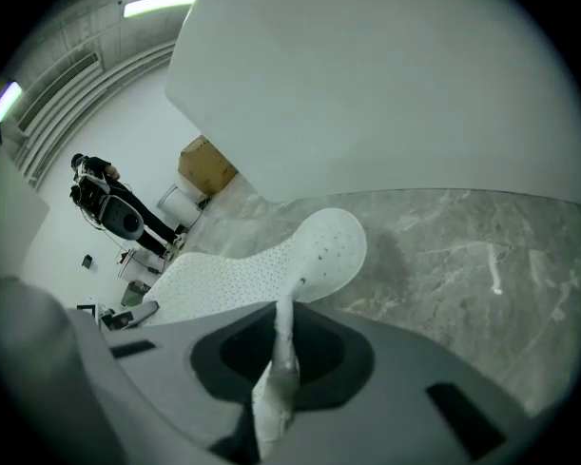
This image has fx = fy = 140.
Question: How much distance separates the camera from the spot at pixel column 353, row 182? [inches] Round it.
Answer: 12 inches.

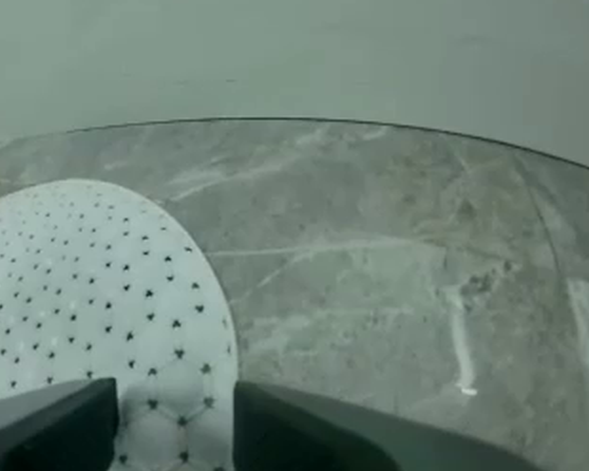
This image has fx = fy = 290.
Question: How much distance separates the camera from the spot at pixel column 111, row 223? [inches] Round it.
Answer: 6 inches.

